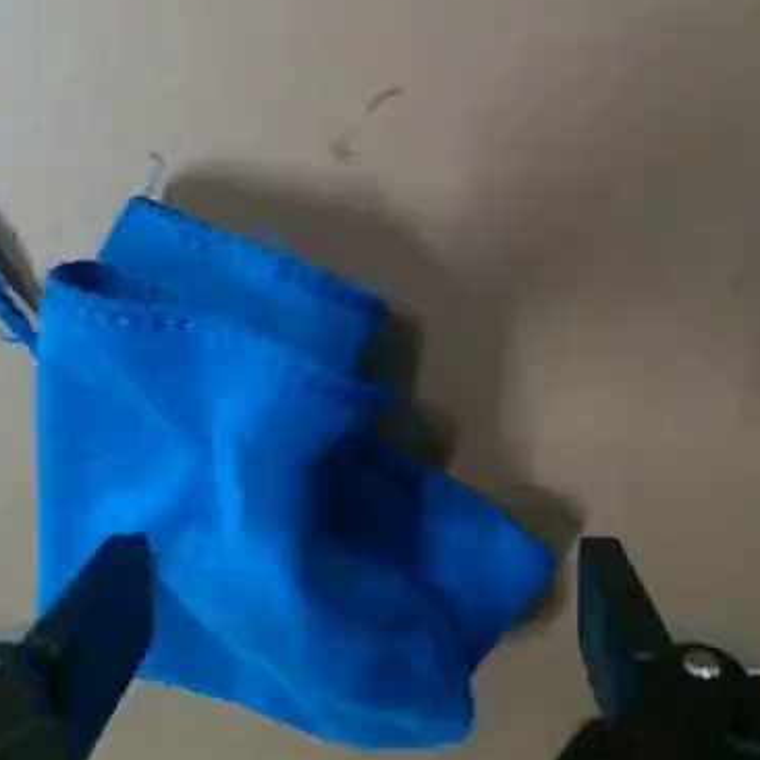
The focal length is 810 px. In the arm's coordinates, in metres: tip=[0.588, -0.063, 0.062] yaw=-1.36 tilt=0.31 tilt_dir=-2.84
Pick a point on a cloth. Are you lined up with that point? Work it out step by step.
Cloth: at (237, 493)
Spot straight below the gripper: (374, 392)
Error right in the picture: about -0.027 m
Error up in the picture: about 0.004 m
Picture right, in the arm's axes = (cos(yaw), sin(yaw)) = (cos(-1.36), sin(-1.36)) = (0.209, -0.978)
Picture up, in the arm's axes = (-sin(yaw), cos(yaw)) = (0.978, 0.209)
Move = error right * picture right + error up * picture up = -0.027 * (0.209, -0.978) + 0.004 * (0.978, 0.209) = (-0.002, 0.027) m
New position = tip + move = (0.588, -0.063) + (-0.002, 0.027) = (0.586, -0.036) m
Distance to move = sqrt((-0.002)^2 + 0.027^2) = 0.027 m
Lined up (within 0.02 m)? 0.027 >= 0.02, so no
